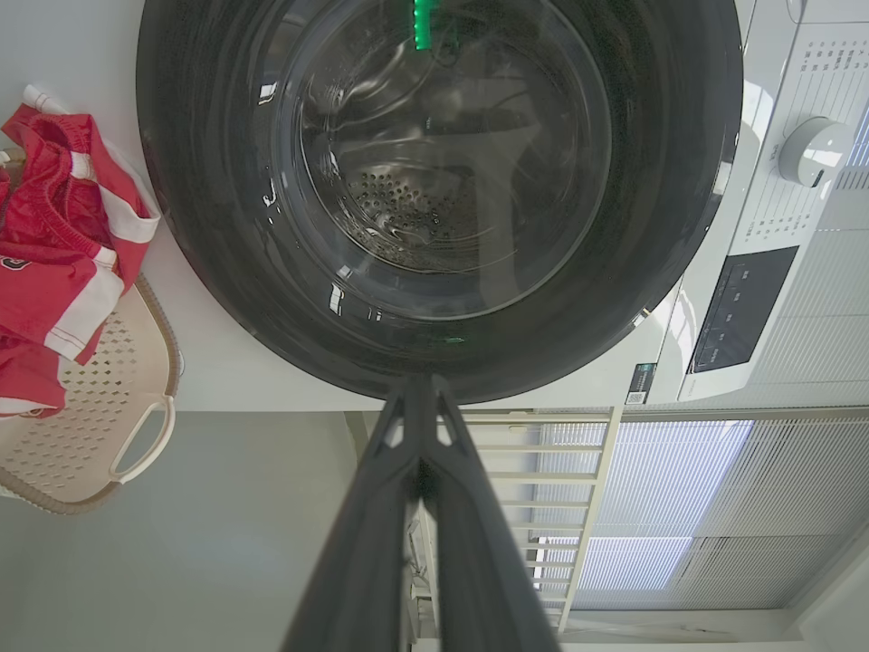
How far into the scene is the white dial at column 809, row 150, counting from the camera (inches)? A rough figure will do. 14 inches
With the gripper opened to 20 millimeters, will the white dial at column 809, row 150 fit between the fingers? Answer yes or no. no
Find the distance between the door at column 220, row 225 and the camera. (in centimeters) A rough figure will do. 39 centimeters
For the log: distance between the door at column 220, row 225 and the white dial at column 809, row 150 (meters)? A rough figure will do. 0.51 meters
